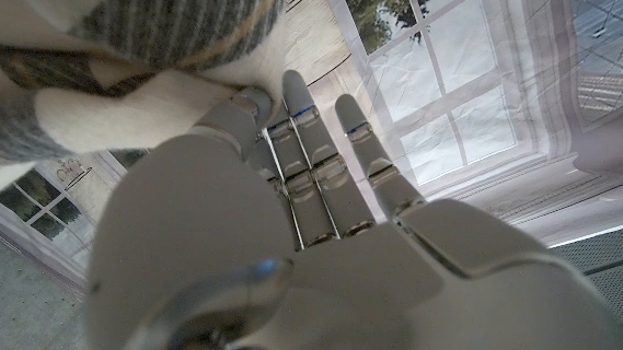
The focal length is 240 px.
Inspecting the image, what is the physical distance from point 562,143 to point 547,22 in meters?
0.197

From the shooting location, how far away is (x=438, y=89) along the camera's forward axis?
439 millimetres

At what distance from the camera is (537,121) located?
45.8cm

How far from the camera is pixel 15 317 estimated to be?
603mm

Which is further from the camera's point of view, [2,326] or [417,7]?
[2,326]

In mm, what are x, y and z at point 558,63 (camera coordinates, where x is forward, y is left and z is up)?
(420, -385, 159)

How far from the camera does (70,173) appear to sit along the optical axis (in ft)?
1.695

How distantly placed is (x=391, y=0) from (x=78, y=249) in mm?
909

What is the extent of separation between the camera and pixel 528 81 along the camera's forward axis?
0.433 m

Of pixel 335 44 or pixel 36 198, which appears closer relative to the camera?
pixel 335 44

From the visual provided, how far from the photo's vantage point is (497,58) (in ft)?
1.374

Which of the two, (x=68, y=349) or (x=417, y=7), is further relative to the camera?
(x=68, y=349)

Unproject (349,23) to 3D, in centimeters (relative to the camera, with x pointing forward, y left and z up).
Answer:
(40.2, -5.9, 22.0)

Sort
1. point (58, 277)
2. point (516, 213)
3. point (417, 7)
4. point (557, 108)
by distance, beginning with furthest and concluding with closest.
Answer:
point (58, 277) > point (516, 213) > point (557, 108) > point (417, 7)

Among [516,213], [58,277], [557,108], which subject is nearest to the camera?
[557,108]

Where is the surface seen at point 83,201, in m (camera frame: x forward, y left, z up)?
(0.548, 0.551, -0.060)

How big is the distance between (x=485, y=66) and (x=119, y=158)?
0.712 metres

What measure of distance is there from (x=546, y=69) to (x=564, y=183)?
0.222 metres

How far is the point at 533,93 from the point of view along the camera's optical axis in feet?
1.448

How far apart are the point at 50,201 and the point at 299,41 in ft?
2.264

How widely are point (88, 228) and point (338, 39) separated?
72.3cm

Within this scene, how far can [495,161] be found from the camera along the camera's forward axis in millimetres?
489

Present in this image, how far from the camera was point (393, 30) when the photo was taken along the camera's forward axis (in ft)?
1.330
